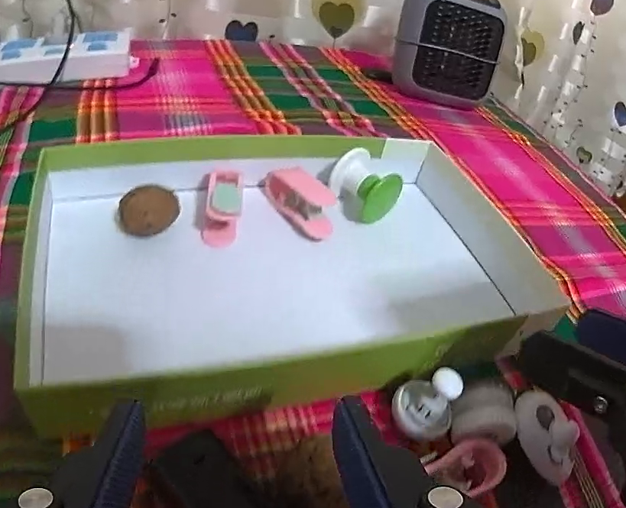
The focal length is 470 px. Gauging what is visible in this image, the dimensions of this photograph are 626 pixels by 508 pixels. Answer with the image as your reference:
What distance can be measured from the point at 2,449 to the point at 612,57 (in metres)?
1.049

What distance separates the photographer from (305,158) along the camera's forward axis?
0.277m

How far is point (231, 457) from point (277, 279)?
4.06 inches

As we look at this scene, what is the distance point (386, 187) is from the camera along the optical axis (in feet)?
0.862

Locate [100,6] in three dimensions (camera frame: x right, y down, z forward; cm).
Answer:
(-23.1, -29.3, 45.0)

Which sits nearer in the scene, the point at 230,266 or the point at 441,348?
the point at 441,348

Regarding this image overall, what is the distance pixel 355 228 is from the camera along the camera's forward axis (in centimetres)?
26.9

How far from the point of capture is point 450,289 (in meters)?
0.250

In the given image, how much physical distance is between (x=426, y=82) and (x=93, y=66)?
1.055 feet

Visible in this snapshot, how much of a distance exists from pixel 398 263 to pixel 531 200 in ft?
0.591

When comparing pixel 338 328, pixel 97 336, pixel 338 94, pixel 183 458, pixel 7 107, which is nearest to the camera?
pixel 183 458

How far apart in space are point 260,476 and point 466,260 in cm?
18.0

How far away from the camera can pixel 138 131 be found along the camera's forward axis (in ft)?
1.000

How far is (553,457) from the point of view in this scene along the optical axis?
6.36 inches

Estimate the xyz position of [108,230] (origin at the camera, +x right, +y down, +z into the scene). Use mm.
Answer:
(-104, -13, 224)

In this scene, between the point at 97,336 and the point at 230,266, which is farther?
the point at 230,266

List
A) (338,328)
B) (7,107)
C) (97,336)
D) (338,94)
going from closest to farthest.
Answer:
(97,336)
(338,328)
(7,107)
(338,94)

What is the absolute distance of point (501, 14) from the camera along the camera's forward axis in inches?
16.51

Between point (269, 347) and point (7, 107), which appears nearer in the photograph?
point (269, 347)

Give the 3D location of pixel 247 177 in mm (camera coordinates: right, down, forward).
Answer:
(-37, -45, 269)

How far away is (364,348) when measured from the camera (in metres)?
0.161

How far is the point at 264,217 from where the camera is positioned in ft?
0.847

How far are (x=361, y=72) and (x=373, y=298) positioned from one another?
35.8 cm
